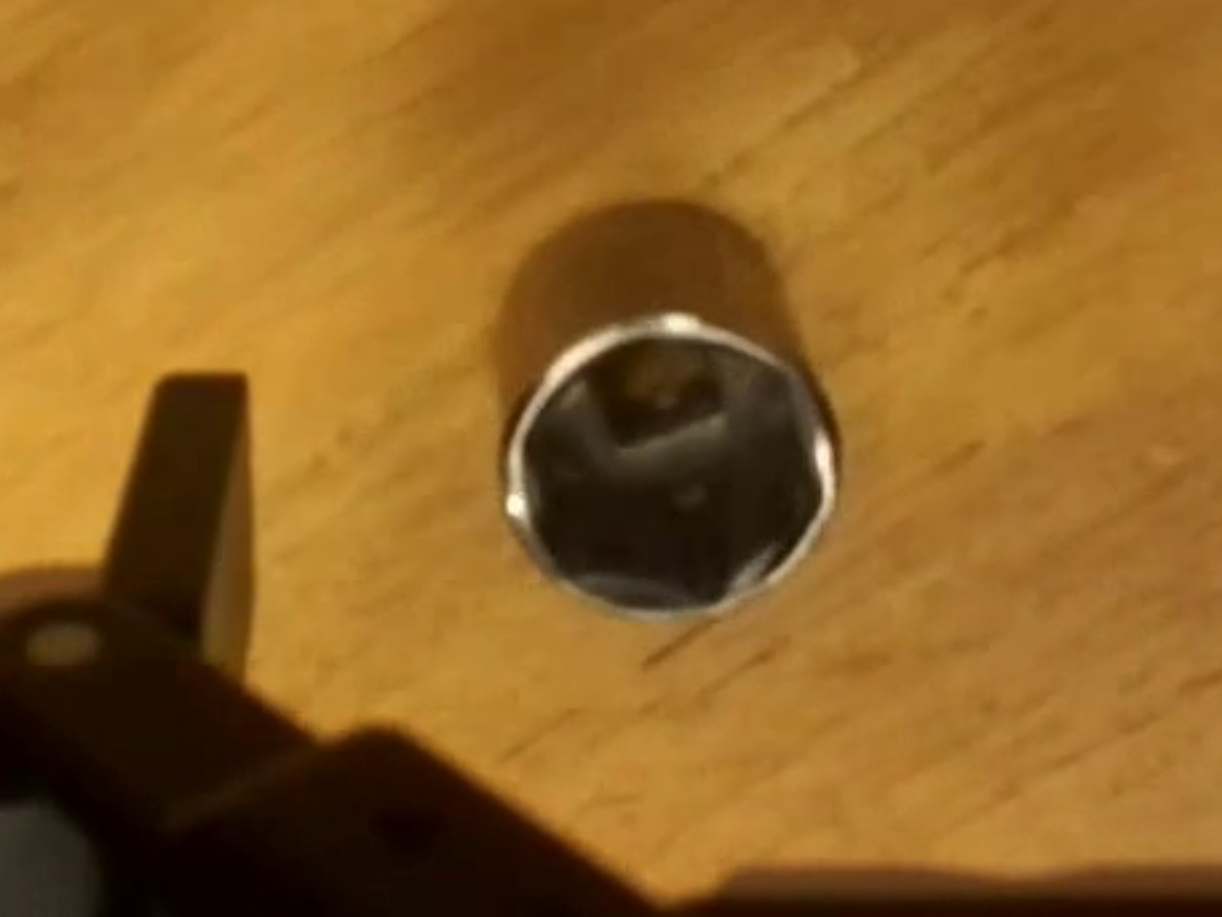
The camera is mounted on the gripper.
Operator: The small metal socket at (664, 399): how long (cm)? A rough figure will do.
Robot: At full length, the small metal socket at (664, 399) measures close to 4 centimetres.
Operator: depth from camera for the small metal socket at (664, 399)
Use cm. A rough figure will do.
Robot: From the lens, the small metal socket at (664, 399) is about 16 centimetres away.
